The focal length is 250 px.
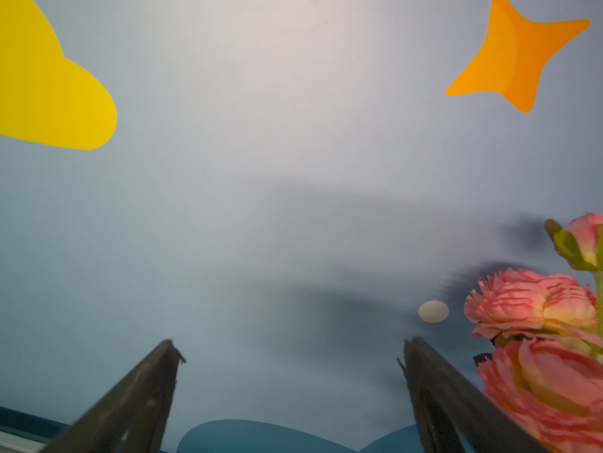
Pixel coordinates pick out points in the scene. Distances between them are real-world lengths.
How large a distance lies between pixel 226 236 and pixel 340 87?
0.488ft

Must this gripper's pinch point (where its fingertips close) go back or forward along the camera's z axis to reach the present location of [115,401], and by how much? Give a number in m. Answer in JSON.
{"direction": "back", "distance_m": 0.025}

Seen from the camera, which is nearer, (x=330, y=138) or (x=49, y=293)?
(x=330, y=138)

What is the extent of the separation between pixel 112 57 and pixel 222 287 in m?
0.201

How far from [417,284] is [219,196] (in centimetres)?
18.8

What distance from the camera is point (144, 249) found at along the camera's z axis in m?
0.243

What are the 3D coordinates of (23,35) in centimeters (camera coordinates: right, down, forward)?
(-22.0, -14.0, 17.9)

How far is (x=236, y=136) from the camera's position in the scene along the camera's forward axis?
0.645 ft

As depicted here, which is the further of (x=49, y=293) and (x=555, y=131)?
(x=49, y=293)

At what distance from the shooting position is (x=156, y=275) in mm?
253

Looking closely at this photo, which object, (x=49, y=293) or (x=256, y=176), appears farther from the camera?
(x=49, y=293)

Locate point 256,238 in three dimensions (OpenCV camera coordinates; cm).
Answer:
(-4.2, 0.9, 22.9)

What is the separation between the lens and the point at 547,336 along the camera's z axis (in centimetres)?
15.7

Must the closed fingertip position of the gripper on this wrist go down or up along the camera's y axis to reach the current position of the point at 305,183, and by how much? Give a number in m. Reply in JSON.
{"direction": "up", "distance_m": 0.081}

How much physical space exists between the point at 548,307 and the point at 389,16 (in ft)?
0.644

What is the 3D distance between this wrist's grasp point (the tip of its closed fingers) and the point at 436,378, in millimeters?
50

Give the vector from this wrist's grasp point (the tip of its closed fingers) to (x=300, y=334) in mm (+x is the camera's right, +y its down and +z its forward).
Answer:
(4, 55, 167)

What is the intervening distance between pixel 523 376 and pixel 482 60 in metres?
0.182

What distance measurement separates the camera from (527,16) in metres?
0.164

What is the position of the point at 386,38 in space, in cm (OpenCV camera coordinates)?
(5.6, -11.8, 17.1)

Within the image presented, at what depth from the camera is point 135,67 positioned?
0.180 meters

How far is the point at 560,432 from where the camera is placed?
13.3cm

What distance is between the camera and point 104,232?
0.239 meters

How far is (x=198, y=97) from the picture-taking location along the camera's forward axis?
186 mm

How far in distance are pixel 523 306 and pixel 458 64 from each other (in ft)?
0.497
